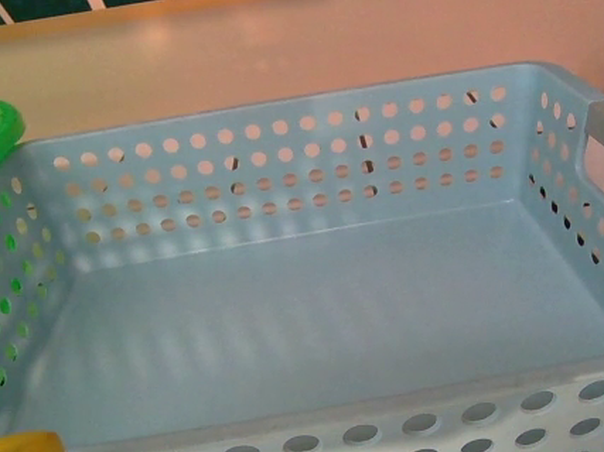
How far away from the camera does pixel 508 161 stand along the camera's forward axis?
316mm

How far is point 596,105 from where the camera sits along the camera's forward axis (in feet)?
0.794

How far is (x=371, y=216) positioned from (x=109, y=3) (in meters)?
0.278

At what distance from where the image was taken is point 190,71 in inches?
18.65

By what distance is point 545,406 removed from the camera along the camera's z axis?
133 mm

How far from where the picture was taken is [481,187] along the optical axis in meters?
0.323

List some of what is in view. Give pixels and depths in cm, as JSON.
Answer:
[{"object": "pale blue basket", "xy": [442, 423], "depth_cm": 13.2}]

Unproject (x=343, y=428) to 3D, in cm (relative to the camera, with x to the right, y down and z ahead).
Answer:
(1.0, 4.8, 12.9)

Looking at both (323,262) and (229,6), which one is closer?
(323,262)

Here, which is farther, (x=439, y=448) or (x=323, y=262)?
(x=323, y=262)

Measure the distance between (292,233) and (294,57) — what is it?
0.200 meters

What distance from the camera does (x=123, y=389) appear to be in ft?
0.821

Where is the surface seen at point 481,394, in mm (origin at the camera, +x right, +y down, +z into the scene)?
(42, 39, 126)

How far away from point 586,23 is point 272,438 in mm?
461

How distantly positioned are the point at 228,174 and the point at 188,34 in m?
0.198

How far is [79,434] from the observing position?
0.233m

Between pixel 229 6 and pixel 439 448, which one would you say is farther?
pixel 229 6

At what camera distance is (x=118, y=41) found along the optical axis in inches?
18.12
